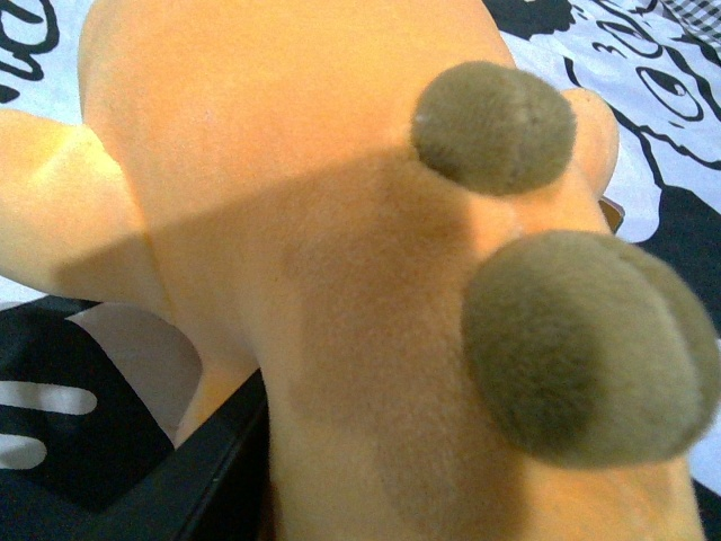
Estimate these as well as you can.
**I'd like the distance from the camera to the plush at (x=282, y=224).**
About 2.7 inches

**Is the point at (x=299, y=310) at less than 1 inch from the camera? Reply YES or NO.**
NO

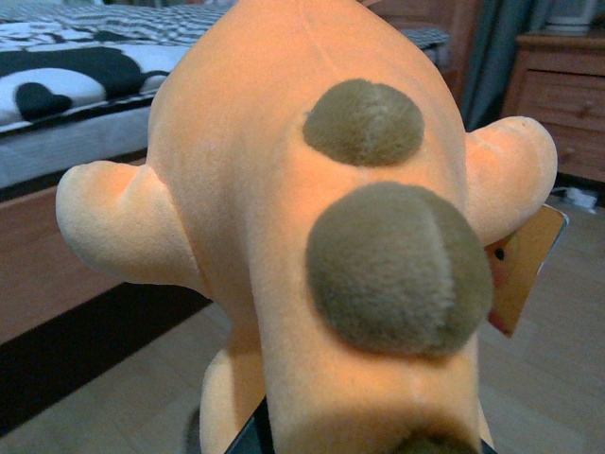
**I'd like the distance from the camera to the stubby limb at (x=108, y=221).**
About 4.4 inches

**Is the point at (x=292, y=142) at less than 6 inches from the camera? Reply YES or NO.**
YES

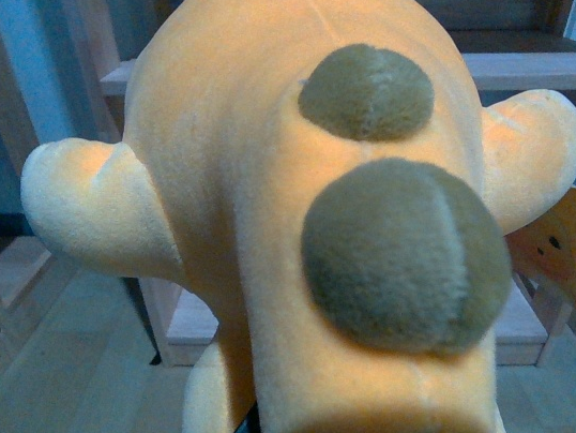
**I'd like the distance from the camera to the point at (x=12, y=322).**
About 31.5 inches

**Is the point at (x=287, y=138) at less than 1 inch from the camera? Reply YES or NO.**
NO

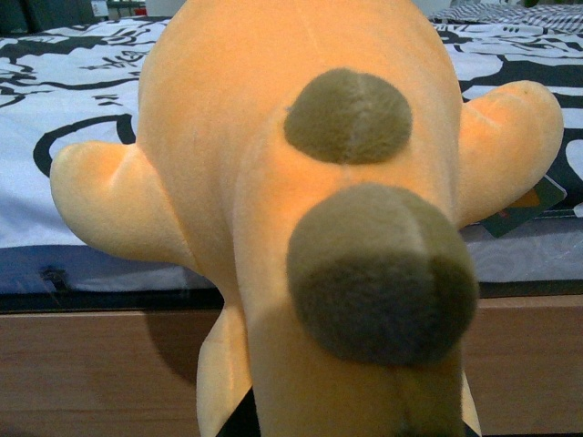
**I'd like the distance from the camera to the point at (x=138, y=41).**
About 27.5 inches

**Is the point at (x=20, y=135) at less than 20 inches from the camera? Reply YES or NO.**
YES

